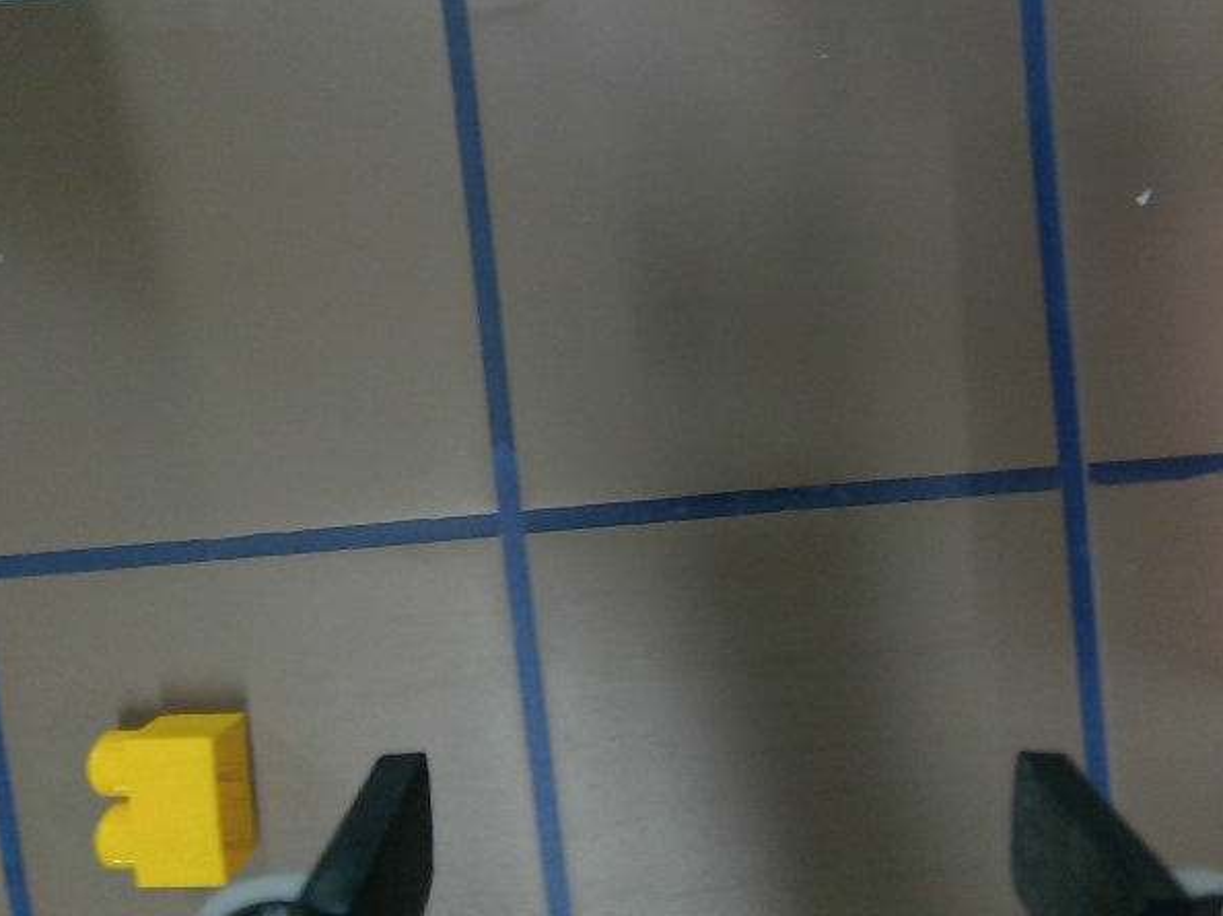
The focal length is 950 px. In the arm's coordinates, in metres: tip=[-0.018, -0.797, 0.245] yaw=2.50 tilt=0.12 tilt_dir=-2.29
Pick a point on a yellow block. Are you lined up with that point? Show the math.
Yellow block: at (184, 824)
Going straight down, the gripper lands at: (683, 565)
Offset right in the picture ≈ -0.209 m
Offset up in the picture ≈ -0.101 m
Picture right, in the arm's axes = (cos(yaw), sin(yaw)) = (cos(2.50), sin(2.50)) = (-0.801, 0.598)
Picture up, in the arm's axes = (-sin(yaw), cos(yaw)) = (-0.598, -0.801)
Move = offset right · picture right + offset up · picture up = -0.209 · (-0.801, 0.598) + (-0.101) · (-0.598, -0.801) = (0.228, -0.044) m
New position = tip + move = (-0.018, -0.797) + (0.228, -0.044) = (0.210, -0.841) m
Distance to move = √(0.228² + (-0.044)²) = 0.232 m
Lined up (within 0.02 m)? 0.232 ≥ 0.02, so no
